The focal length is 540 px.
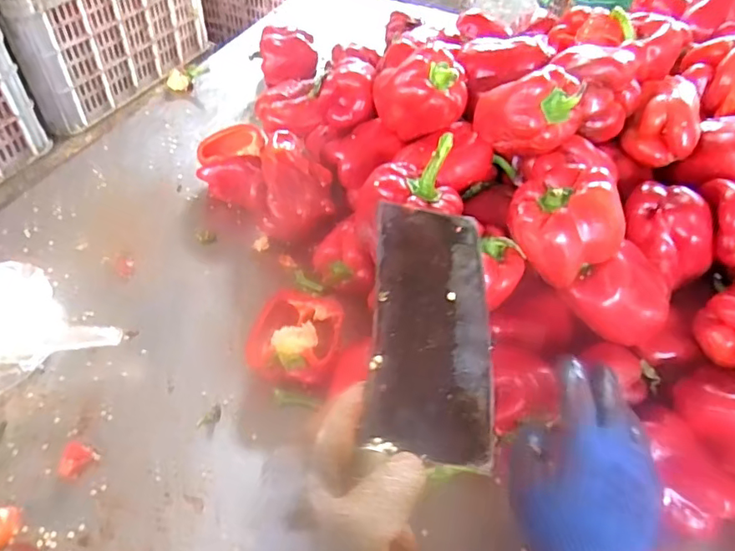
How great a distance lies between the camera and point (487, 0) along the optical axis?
1.998m

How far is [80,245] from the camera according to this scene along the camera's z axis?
2.071 ft

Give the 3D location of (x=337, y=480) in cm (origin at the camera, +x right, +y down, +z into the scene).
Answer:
(-1.5, 10.5, 27.5)

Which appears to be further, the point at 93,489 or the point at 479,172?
the point at 479,172

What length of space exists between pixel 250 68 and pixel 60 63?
430 millimetres

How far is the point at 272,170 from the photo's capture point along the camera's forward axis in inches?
23.18

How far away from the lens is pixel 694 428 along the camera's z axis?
17.29 inches

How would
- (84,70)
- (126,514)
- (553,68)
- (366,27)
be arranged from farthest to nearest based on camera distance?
(84,70) > (366,27) > (553,68) > (126,514)

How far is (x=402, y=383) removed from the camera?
1.078ft

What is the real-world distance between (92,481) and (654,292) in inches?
19.83

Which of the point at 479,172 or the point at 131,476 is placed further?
the point at 479,172

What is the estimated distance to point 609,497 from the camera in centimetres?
33.4

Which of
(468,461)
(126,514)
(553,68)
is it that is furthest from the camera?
(553,68)

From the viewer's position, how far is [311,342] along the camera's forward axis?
506 mm

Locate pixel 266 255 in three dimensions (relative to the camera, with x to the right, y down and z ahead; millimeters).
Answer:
(-120, -24, 633)

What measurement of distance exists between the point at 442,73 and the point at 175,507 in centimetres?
46.8

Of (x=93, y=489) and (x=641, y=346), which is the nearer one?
(x=93, y=489)

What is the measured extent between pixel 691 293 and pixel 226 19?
1.463m

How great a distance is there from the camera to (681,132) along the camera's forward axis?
1.678ft

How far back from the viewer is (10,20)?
93.0cm

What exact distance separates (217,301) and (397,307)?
11.70 inches

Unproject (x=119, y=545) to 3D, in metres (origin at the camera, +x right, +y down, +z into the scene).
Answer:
(-0.193, 0.210, 0.417)

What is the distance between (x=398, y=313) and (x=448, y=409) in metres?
0.066
